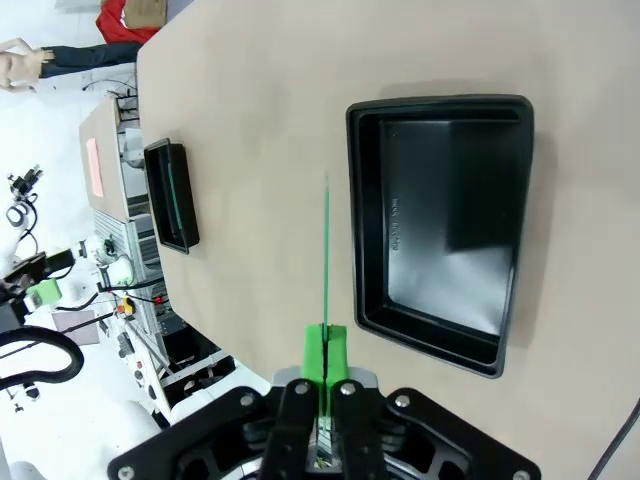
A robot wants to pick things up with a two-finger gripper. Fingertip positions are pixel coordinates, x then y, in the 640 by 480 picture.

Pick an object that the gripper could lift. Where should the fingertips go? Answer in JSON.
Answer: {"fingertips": [[499, 236], [548, 247]]}

